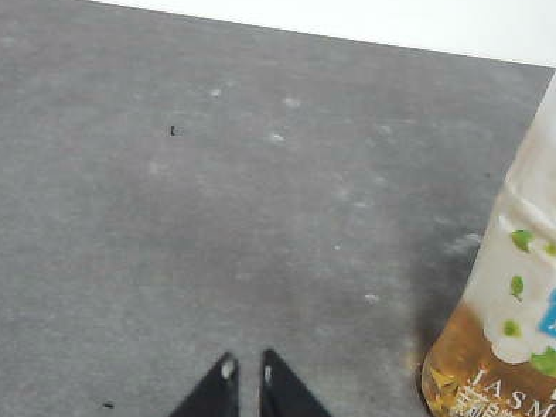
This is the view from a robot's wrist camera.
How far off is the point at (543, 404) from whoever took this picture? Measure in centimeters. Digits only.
23.9
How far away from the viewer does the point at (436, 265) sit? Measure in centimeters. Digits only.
37.4
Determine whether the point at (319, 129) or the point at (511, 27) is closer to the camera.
point at (319, 129)
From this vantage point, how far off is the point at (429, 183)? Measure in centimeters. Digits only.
45.8
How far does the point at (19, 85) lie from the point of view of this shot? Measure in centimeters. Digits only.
48.2
